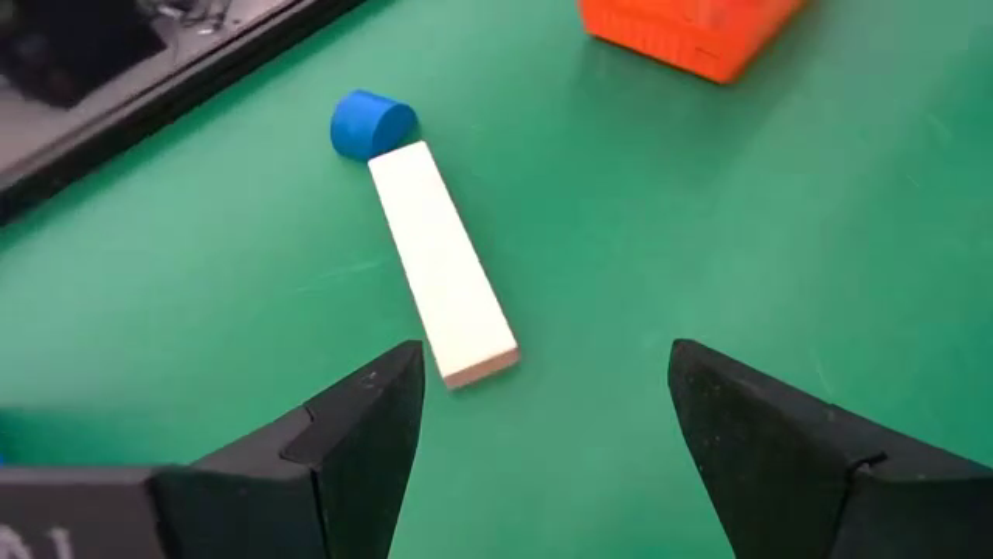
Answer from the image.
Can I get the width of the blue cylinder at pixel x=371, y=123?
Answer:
Around 1.5 inches across.
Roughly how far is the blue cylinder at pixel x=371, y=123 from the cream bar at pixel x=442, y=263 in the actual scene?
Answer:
Around 3.6 inches, point to point.
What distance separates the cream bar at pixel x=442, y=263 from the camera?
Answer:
About 8.2 inches.
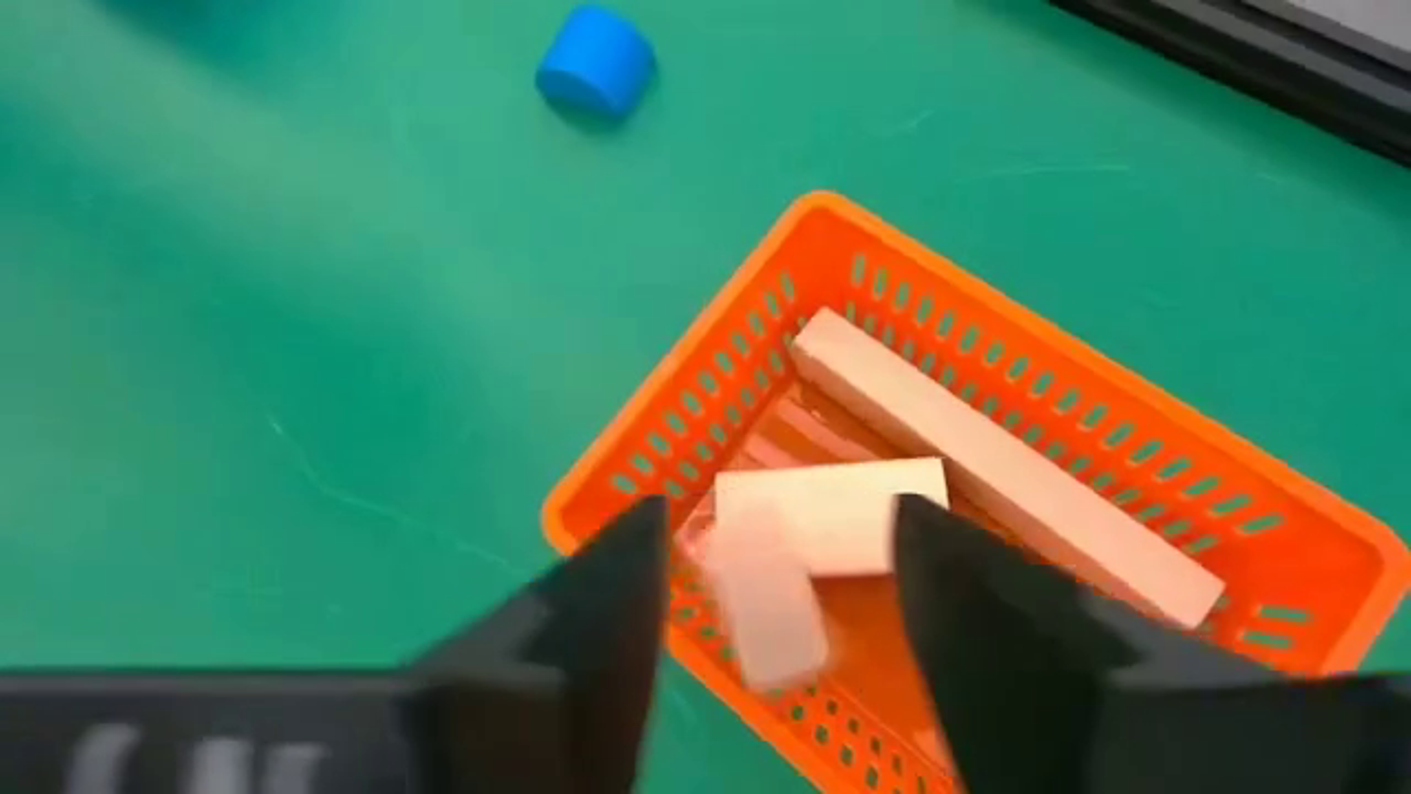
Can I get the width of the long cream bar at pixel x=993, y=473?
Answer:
Around 0.8 inches across.
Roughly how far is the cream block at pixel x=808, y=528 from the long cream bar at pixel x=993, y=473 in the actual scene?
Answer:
Around 1.9 inches, point to point.
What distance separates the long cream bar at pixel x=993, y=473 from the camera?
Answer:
About 7.0 inches.
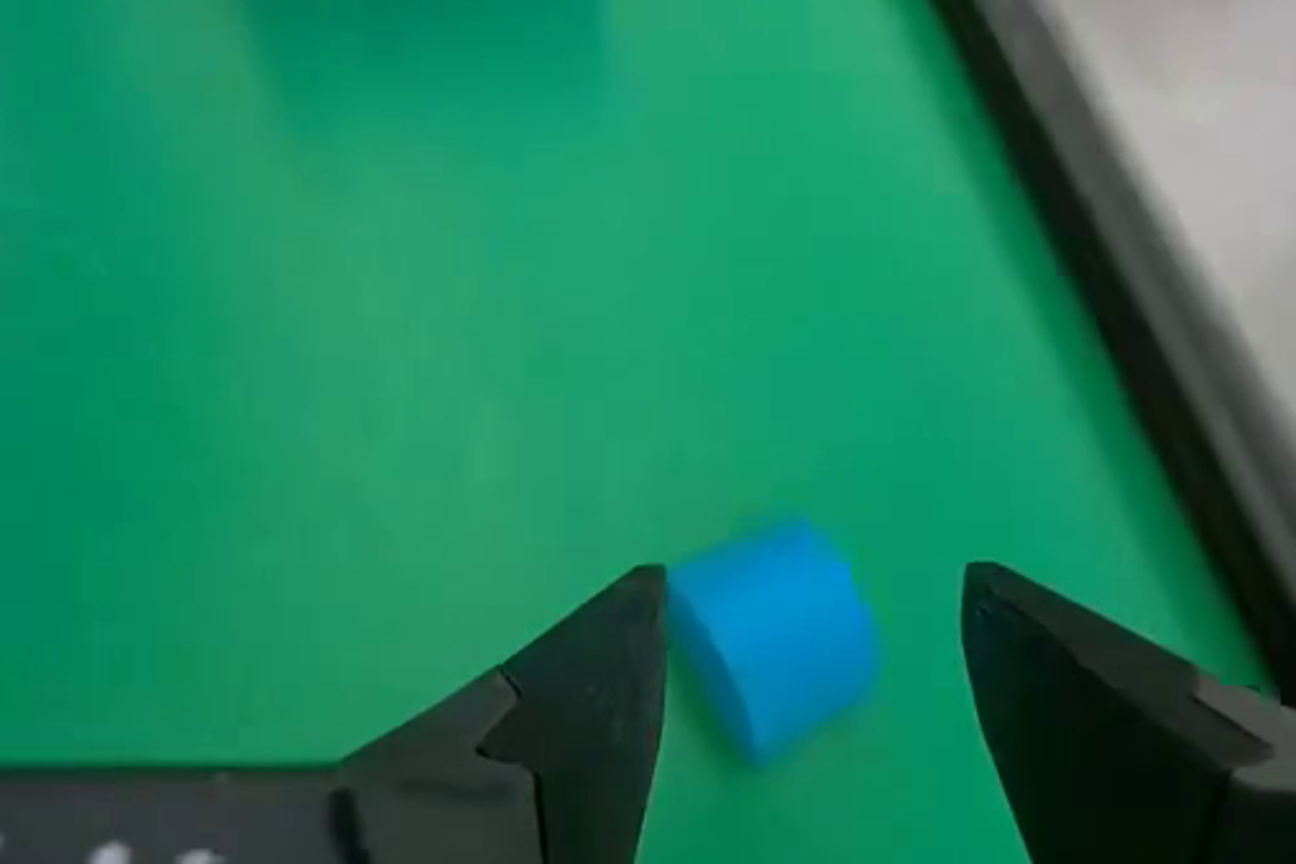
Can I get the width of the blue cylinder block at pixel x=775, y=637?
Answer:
Around 1.4 inches across.
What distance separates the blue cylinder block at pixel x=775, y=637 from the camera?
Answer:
About 5.8 inches.
